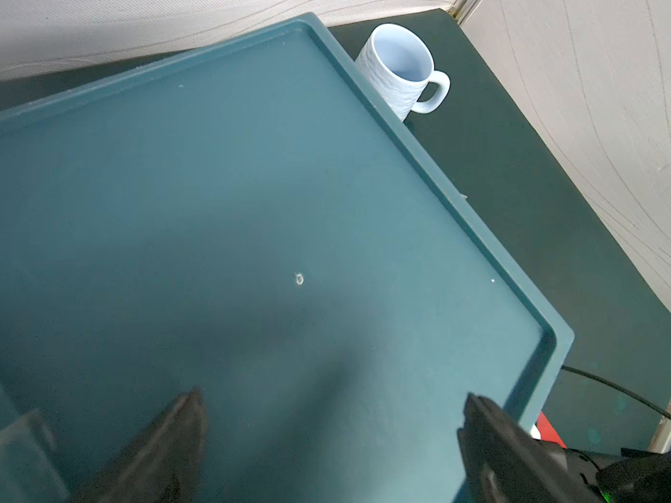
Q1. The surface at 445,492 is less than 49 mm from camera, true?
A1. Nope.

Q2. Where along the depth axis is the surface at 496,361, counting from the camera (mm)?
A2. The estimated depth of the surface at 496,361 from the camera is 143 mm.

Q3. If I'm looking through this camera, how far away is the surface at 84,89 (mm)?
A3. The distance from the camera to the surface at 84,89 is 115 mm.

